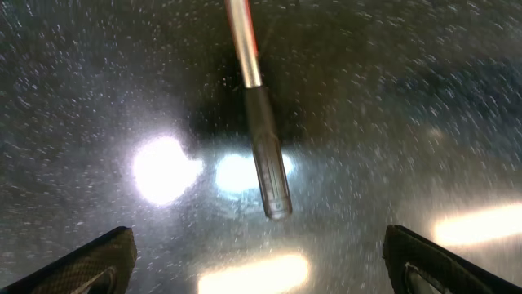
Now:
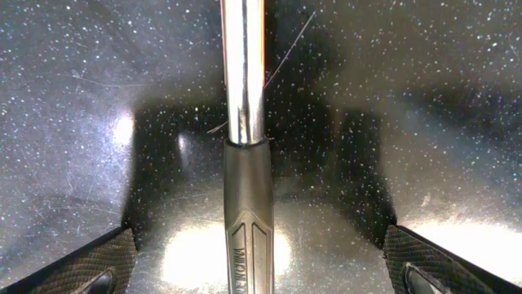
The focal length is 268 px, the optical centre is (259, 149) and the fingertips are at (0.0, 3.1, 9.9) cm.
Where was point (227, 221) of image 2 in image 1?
[252, 137]
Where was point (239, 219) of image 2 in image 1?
[259, 133]
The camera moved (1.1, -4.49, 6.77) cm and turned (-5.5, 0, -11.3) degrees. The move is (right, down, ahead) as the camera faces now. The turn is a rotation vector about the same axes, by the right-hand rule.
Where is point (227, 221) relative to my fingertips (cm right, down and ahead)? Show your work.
In image 1: (252, 137)
Lens distortion: small
Without the rotation = (252, 137) rotated by (5.5, 0, 11.3) degrees = (257, 110)
Disparity in y = 110 - 221 = -111 px
Pixels from centre = 110 - 149 = -39 px
Depth = (focal length * move down - pixels from centre * move ahead) / disparity = (268 * (-4.49) - (-39) * 6.77) / (-111) = (-1203.32 - (-264.03)) / (-111) = -939.29 / (-111) = 8.5 cm
Right of the camera = (x - centre x) * depth / focal length = (227 - 259) * 8.5 / 268 = -1.0 cm
Down from the camera = (y - centre y) * depth / focal length = (221 - 149) * 8.5 / 268 = 2.3 cm
Offset = (right, down, depth) - fingertips = (-1.0, 2.3, 8.5) - (0.0, 3.1, 9.9) = (-1.0, -0.8, -1.4) cm
Between the fingers? maybe
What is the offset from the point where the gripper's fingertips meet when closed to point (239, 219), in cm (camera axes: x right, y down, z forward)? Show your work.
In image 1: (259, 133)
Lens distortion: small
Without the rotation = (259, 133) rotated by (5.5, 0, 11.3) degrees = (265, 107)
Disparity in y = 107 - 219 = -112 px
Pixels from centre = 107 - 149 = -42 px
Depth = (focal length * move down - pixels from centre * move ahead) / disparity = (268 * (-4.49) - (-42) * 6.77) / (-112) = (-1203.32 - (-284.34)) / (-112) = -918.98 / (-112) = 8.2 cm
Right of the camera = (x - centre x) * depth / focal length = (239 - 259) * 8.2 / 268 = -0.6 cm
Down from the camera = (y - centre y) * depth / focal length = (219 - 149) * 8.2 / 268 = 2.1 cm
Offset = (right, down, depth) - fingertips = (-0.6, 2.1, 8.2) - (0.0, 3.1, 9.9) = (-0.6, -1.0, -1.7) cm
Between the fingers? maybe
